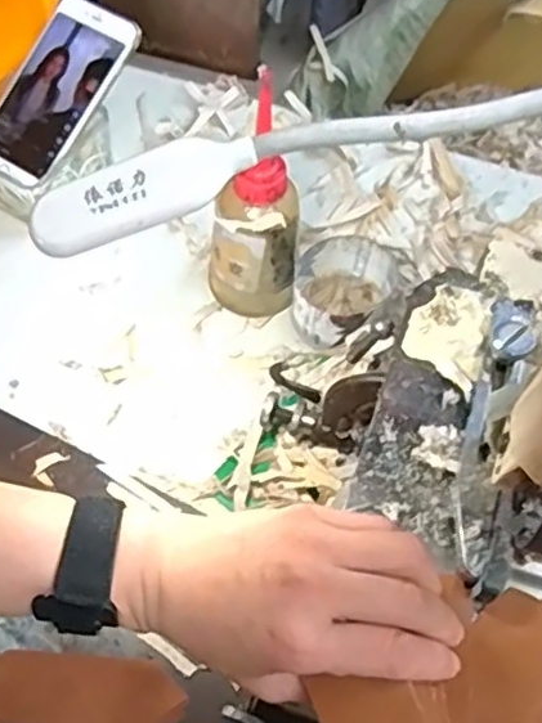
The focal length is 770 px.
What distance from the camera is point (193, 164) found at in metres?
0.276

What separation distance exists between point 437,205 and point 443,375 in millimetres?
262

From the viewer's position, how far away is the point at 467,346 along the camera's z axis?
0.410m

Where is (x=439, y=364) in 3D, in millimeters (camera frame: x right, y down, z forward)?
(83, 5, 406)

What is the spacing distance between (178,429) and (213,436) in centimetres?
2.5

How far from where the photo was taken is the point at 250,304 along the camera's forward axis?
0.578 meters

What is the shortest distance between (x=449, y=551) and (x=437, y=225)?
13.10 inches

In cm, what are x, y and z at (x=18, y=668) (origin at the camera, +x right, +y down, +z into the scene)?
(-14.3, 17.4, 40.3)

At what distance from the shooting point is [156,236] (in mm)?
614

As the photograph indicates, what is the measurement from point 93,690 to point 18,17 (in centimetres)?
57.5

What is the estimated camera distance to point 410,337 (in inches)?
16.29

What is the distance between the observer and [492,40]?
3.976 feet

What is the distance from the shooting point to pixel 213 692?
43.9 centimetres

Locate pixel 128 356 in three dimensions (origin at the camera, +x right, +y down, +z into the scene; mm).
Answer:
(-107, -1, 556)

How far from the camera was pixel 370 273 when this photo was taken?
0.576m

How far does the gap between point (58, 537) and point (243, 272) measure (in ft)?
0.900

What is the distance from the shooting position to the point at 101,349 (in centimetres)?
55.8
